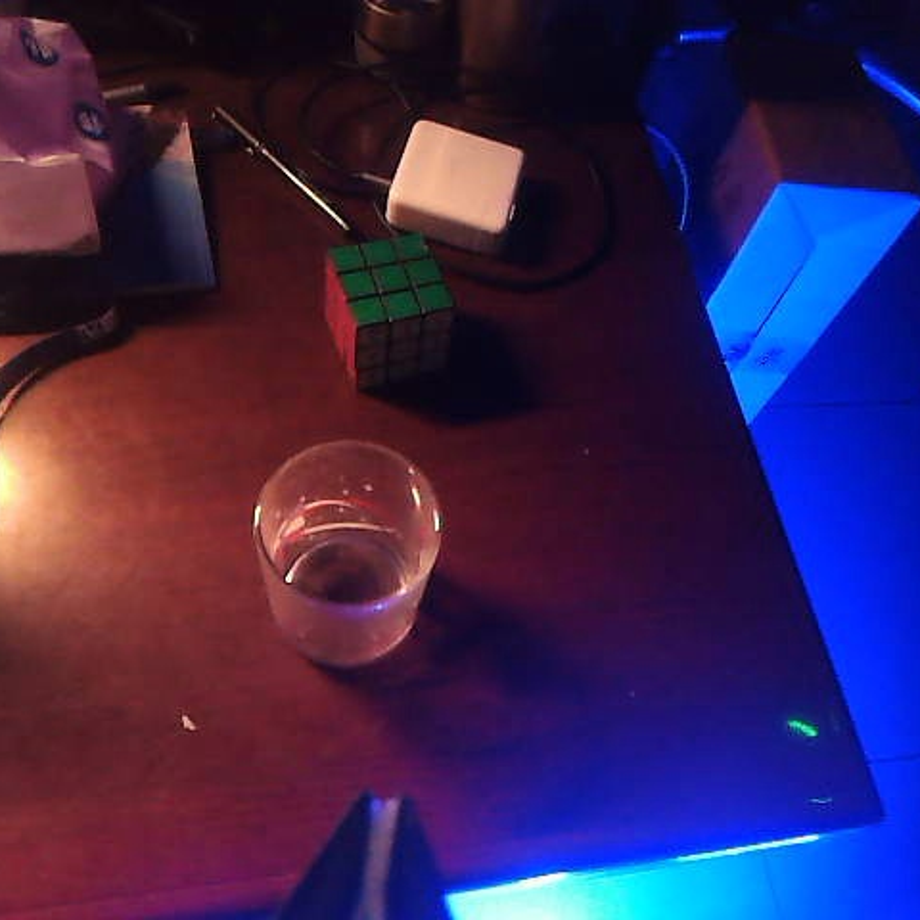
Measured sideways from the fingers, the position of the cup at (x=345, y=516) is 55 millimeters to the left.
From the end effector fingertips to the cube it is 399 millimeters.
Counting only the direction the gripper points, the cup at (x=345, y=516) is ahead of the jaw tips by 308 millimeters.
